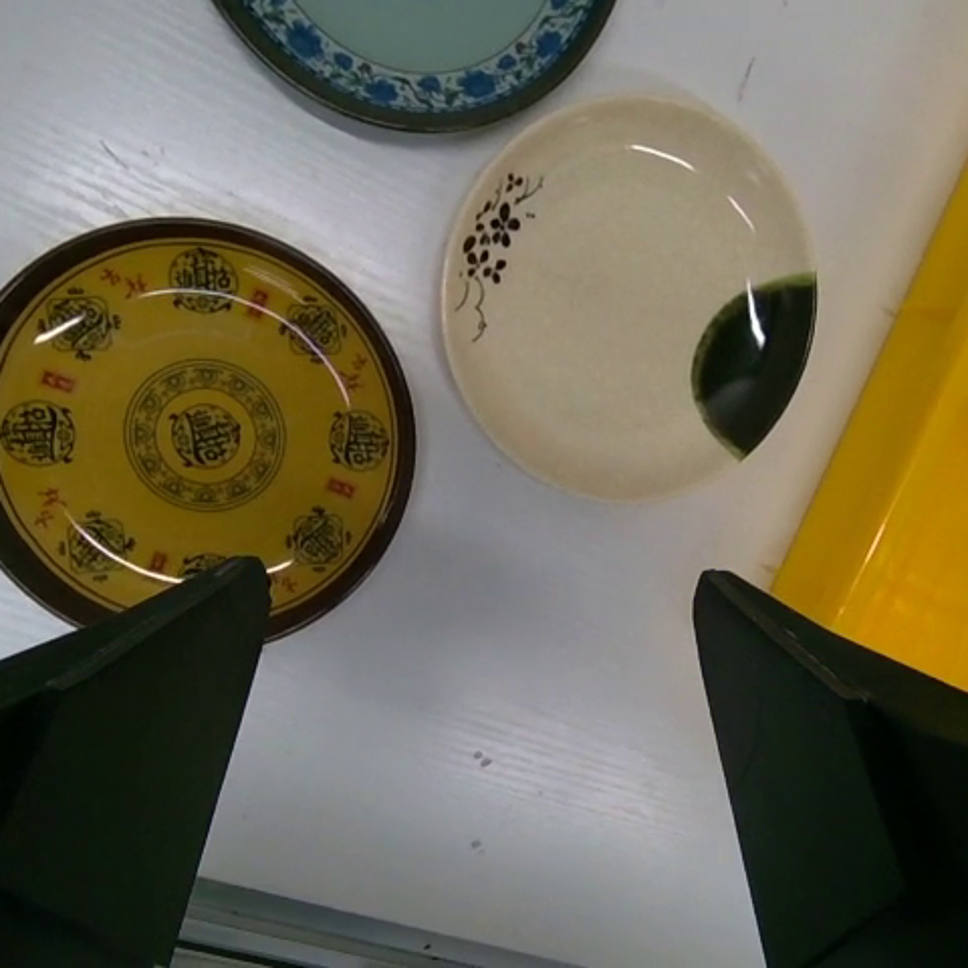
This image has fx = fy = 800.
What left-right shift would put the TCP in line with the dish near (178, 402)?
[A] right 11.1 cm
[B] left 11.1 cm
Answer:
[B]
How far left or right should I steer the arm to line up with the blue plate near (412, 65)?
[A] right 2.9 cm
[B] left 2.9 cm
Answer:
[B]
